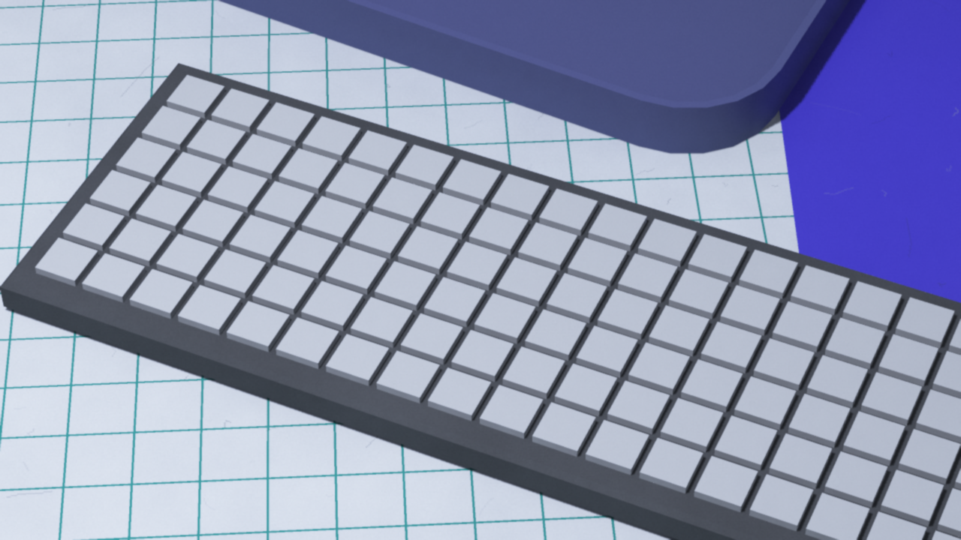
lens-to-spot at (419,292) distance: 872 millimeters
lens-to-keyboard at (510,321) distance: 863 millimeters
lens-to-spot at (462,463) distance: 837 millimeters
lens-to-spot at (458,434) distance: 831 millimeters
